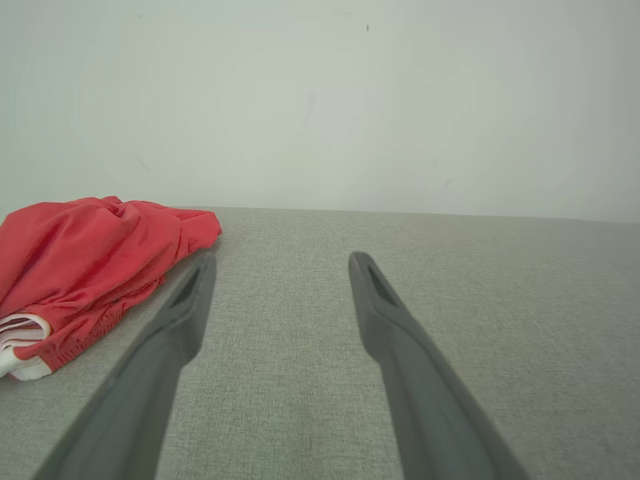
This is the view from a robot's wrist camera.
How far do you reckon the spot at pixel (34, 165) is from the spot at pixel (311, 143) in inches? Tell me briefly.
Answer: Just about 22.8 in.
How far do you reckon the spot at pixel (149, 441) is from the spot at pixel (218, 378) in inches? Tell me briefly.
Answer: Just about 6.9 in.
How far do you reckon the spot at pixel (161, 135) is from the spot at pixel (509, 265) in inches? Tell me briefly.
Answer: Just about 23.6 in.
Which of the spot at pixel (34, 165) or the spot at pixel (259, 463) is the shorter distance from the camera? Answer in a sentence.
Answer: The spot at pixel (259, 463) is the nearer one.
